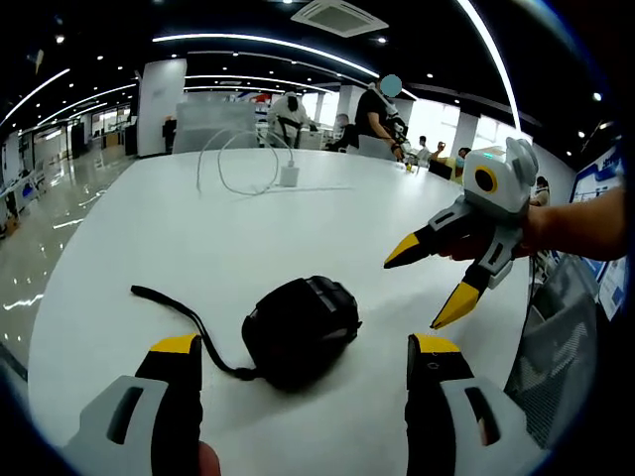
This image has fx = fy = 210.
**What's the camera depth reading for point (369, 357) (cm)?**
About 18.3 cm.

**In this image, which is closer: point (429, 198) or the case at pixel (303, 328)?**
The case at pixel (303, 328).

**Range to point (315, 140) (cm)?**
About 309.4 cm.

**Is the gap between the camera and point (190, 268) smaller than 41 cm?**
Yep.

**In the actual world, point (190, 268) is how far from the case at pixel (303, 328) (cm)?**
About 20.5 cm.

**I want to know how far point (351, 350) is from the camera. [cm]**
About 18.9 cm.

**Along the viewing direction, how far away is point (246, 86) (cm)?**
About 491.5 cm.

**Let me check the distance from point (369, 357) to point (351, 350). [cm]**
About 2.0 cm.

